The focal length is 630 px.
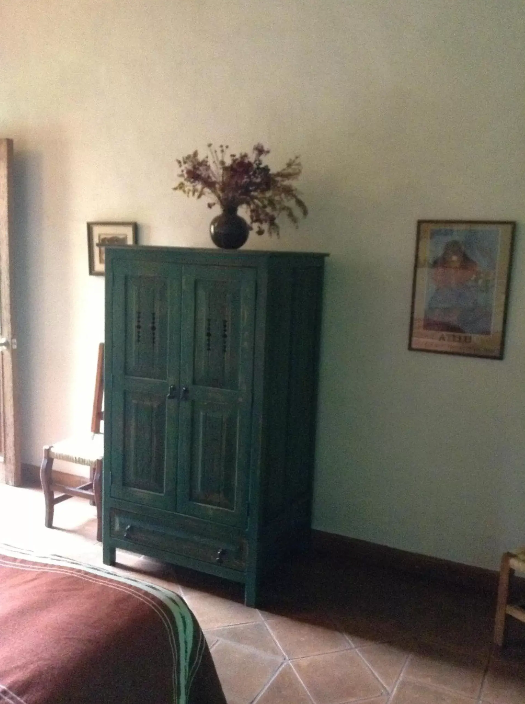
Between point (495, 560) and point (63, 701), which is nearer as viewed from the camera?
point (63, 701)

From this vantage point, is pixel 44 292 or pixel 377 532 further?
pixel 44 292

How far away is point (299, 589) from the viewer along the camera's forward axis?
303cm

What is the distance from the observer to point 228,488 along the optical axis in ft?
9.29

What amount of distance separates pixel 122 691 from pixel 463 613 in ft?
6.28

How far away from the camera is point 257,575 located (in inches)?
112

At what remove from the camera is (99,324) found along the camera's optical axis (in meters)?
3.88

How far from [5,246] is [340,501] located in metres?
2.56

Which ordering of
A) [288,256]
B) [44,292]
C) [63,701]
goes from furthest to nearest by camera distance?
[44,292], [288,256], [63,701]

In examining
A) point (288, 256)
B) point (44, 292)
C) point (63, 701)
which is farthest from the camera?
point (44, 292)

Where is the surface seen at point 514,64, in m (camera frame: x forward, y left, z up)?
(2.72, -1.09, 1.24)

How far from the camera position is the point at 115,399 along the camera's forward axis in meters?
3.04

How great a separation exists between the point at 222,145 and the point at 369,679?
8.55 feet

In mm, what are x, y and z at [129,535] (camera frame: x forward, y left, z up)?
(3114, 657, -908)

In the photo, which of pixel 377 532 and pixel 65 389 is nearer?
pixel 377 532

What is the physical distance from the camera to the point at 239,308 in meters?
2.69

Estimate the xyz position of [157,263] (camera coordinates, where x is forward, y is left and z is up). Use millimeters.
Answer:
(2840, 476, 401)

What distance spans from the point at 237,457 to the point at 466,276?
1335 mm

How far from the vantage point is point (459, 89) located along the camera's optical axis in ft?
9.28

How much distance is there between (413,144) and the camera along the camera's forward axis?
295cm

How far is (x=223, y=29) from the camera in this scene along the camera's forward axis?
3280mm

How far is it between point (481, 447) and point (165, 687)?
1927 millimetres

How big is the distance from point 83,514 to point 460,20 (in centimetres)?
331
